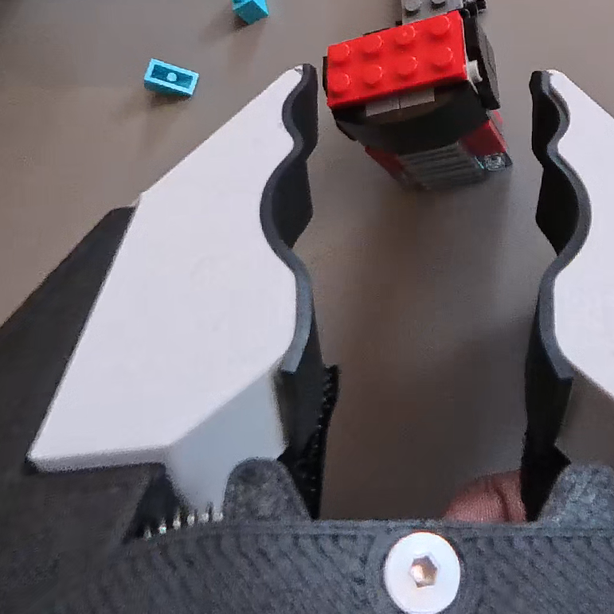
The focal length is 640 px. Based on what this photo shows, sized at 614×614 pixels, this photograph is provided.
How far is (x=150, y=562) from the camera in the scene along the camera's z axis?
61mm

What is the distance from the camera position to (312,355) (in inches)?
3.25

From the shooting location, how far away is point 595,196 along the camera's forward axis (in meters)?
0.089

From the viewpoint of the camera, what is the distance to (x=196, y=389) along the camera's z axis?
76 mm

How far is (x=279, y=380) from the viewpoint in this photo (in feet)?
0.250

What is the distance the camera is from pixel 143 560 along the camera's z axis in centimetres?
6.1

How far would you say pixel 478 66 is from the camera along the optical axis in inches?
5.04

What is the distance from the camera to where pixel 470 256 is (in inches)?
6.38

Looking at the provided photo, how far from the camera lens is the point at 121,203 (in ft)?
0.744
